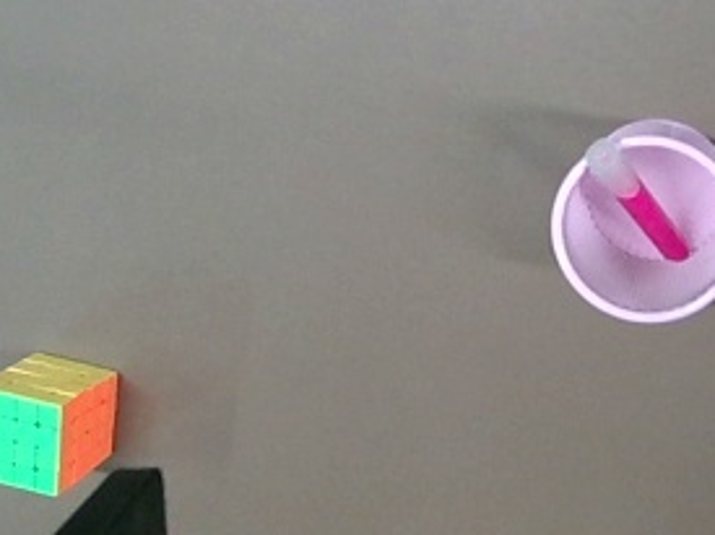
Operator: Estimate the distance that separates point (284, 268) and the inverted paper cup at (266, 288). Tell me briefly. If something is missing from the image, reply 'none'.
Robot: none
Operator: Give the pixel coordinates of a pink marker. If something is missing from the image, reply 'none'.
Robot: (646, 216)
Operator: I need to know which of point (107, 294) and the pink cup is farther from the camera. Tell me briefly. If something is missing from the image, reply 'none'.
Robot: That would be point (107, 294).
